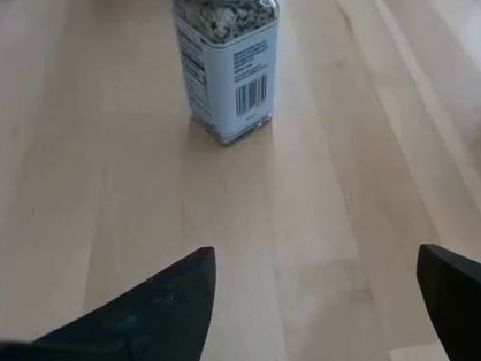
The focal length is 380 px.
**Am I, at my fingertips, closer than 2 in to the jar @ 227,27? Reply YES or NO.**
NO

